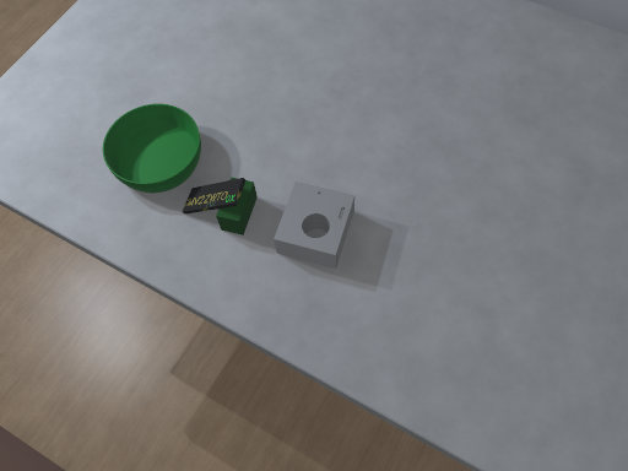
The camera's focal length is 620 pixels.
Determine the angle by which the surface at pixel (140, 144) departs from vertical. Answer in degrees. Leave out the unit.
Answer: 90
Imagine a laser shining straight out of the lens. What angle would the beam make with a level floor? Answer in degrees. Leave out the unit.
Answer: 63
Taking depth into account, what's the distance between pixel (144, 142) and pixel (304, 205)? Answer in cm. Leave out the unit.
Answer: 30.2
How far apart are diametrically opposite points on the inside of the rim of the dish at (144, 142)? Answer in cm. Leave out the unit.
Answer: 14.4
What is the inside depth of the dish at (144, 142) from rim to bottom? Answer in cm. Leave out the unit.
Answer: 4.1
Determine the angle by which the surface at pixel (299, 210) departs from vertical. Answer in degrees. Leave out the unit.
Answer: 89
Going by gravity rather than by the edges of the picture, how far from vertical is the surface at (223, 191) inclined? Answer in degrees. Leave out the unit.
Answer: 55
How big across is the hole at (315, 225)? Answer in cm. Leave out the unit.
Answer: 3.9
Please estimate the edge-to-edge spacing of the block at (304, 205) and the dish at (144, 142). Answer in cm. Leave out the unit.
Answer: 16.0
